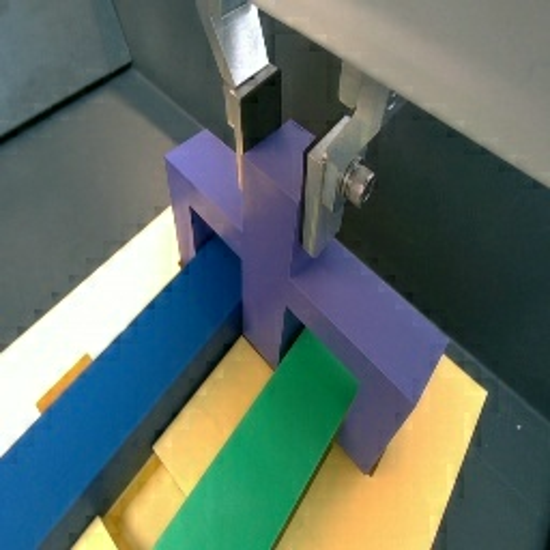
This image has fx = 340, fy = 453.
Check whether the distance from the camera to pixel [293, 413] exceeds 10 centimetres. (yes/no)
yes
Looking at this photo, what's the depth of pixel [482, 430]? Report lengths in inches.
9.8 inches
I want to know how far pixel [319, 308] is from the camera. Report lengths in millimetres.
142 millimetres
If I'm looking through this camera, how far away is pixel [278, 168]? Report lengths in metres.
0.131 metres
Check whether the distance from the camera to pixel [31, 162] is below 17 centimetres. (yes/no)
no
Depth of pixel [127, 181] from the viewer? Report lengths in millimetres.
341 millimetres
